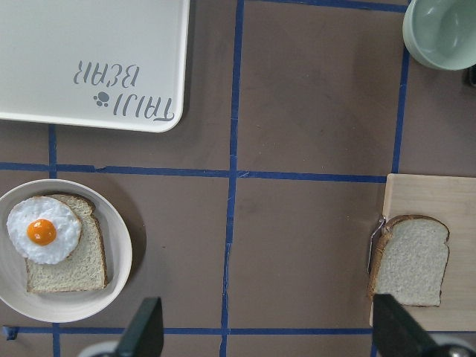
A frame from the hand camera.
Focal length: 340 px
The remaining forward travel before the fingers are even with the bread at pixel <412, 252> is 0.326 m.
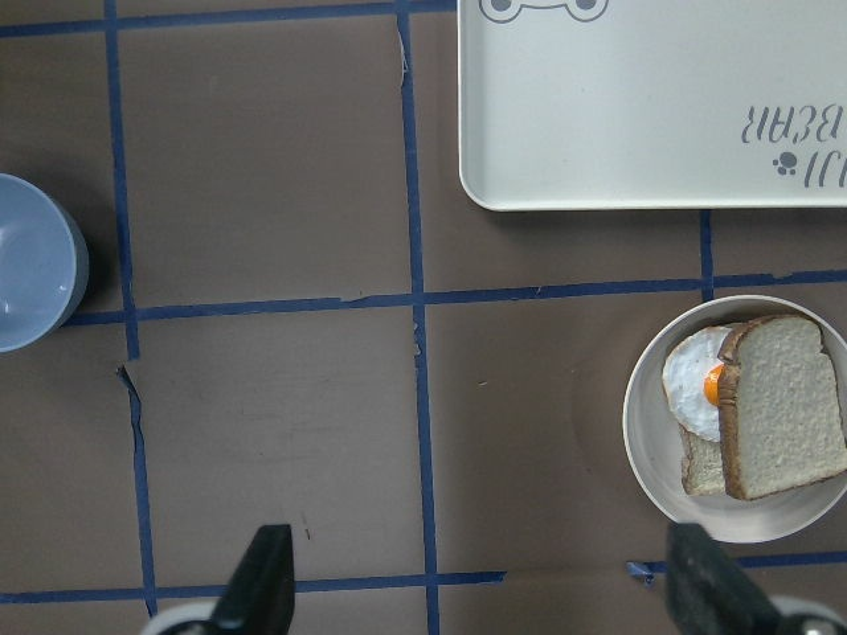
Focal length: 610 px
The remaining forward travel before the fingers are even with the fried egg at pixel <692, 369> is 0.329 m.
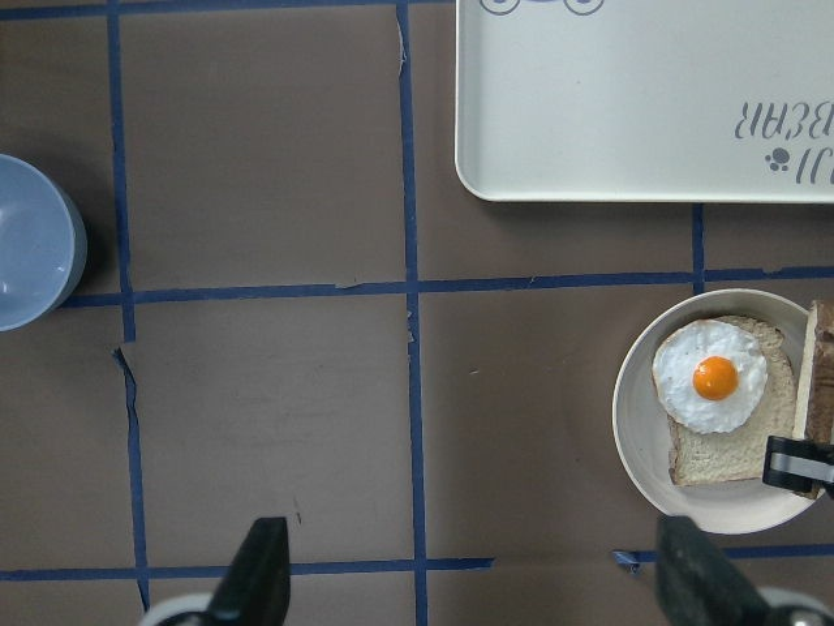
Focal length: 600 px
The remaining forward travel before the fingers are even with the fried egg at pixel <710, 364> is 0.317 m.
